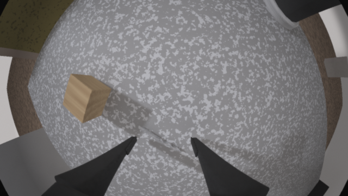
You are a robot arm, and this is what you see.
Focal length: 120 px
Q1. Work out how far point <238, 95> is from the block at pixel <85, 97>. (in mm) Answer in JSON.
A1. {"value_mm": 178}

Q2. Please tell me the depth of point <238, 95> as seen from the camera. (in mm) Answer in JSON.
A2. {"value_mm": 138}

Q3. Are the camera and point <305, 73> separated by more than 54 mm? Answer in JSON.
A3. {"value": true}

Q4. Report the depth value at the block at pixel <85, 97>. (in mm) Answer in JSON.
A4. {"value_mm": 99}

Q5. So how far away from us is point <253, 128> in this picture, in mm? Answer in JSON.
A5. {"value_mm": 143}

